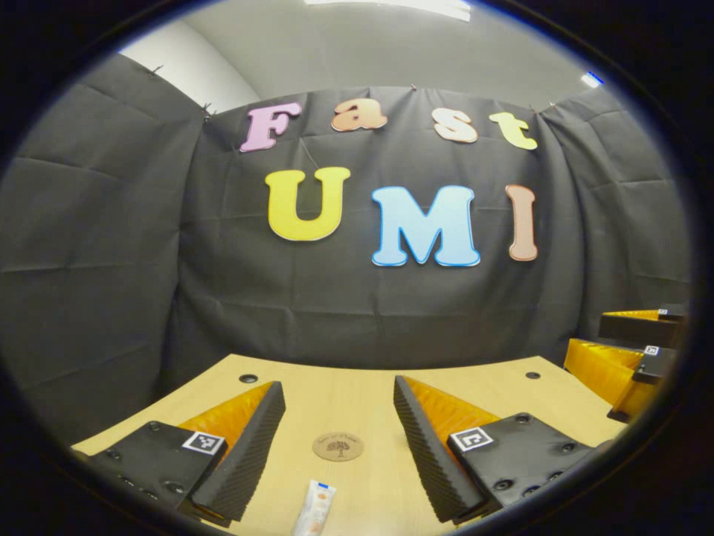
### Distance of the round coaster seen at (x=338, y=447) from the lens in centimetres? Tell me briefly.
Close to 34.3cm.

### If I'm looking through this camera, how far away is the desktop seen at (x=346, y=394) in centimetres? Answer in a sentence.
I'd estimate 58.6cm.

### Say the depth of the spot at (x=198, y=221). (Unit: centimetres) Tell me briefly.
Close to 92.6cm.

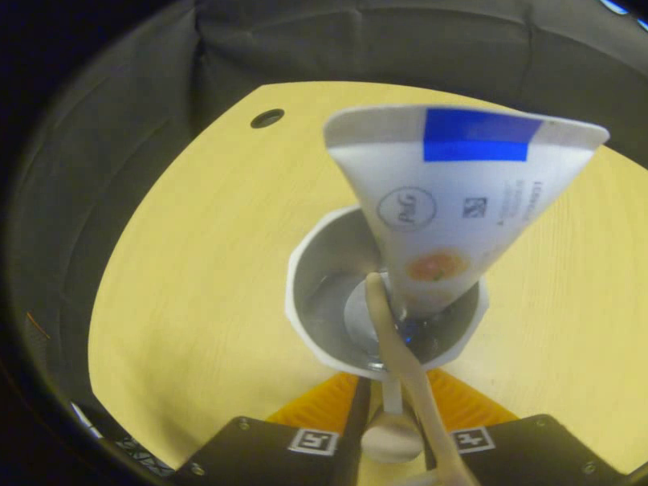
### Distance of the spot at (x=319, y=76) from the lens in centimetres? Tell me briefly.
Close to 52.6cm.

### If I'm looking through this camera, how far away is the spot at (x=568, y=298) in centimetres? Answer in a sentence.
I'd estimate 14.4cm.

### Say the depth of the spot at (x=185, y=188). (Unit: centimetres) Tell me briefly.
Close to 34.8cm.

